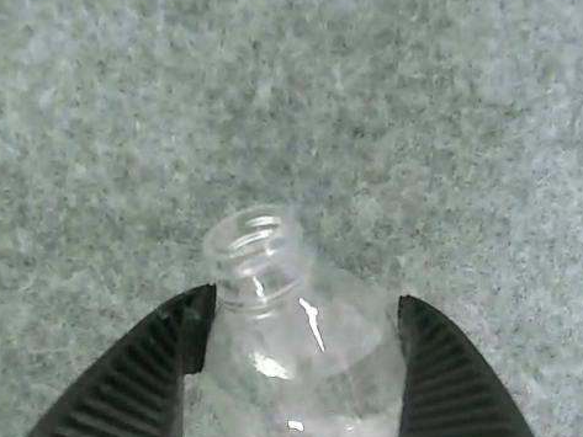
(1) distance camera the point at (292, 291)
Use a full sentence.
Solution: The camera sees the point at (292, 291) at a depth of 13.8 cm.
(2) how far is it the point at (292, 291) to the point at (281, 21)
Use a full sentence.
Solution: The distance separating the point at (292, 291) and the point at (281, 21) is roughly 6.7 cm.
(3) Distance of the point at (303, 115) from the lens? Use a full sentence.
Solution: The point at (303, 115) is at a depth of 14.2 cm.
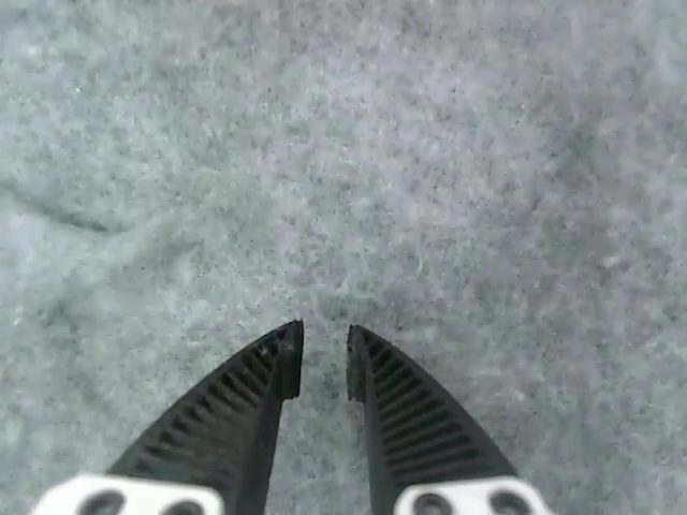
(4) distance camera the point at (283, 37)
Use a full sentence.
Solution: The camera sees the point at (283, 37) at a depth of 14.4 cm.
(5) how far is it the point at (111, 411) to the point at (84, 243)
Use a full sentence.
Solution: The distance separating the point at (111, 411) and the point at (84, 243) is roughly 4.7 cm.
(6) Distance of the point at (655, 401) from the lens? Use a full sentence.
Solution: The point at (655, 401) is at a depth of 13.9 cm.
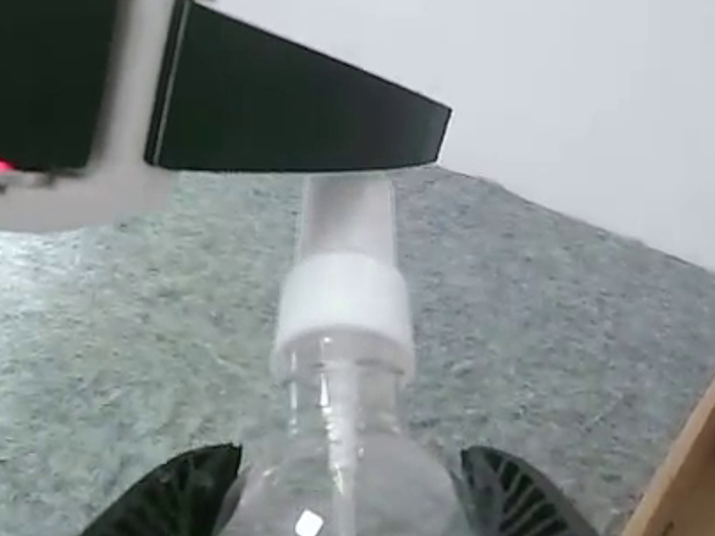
(7) distance camera the point at (564, 378)
Use a full sentence.
Solution: The camera sees the point at (564, 378) at a depth of 35.6 cm.
(8) how far is it the point at (301, 88) to the point at (707, 178)
Use a full sentence.
Solution: The distance separating the point at (301, 88) and the point at (707, 178) is roughly 37.0 cm.
(9) Distance of the point at (538, 57) from the lens? Use a full sentence.
Solution: The point at (538, 57) is at a depth of 48.2 cm.
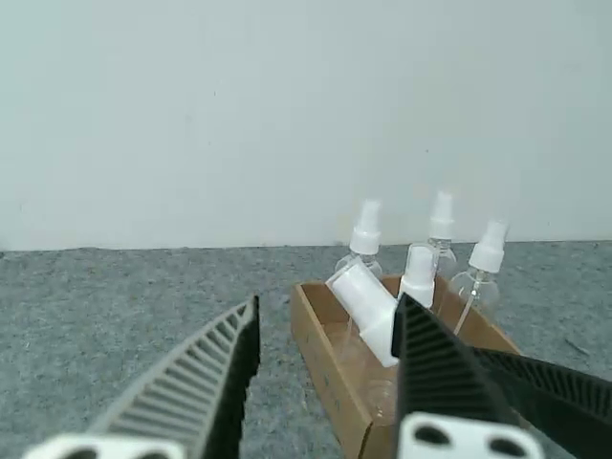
(10) distance camera the point at (339, 327)
Use a full sentence.
Solution: The camera sees the point at (339, 327) at a depth of 41.5 cm.
(11) how far is it the point at (360, 132) to the point at (409, 426)
Use a full sentence.
Solution: The distance separating the point at (360, 132) and the point at (409, 426) is roughly 45.6 cm.
(12) Distance of the point at (608, 219) from the lens? Use a full sentence.
Solution: The point at (608, 219) is at a depth of 67.0 cm.
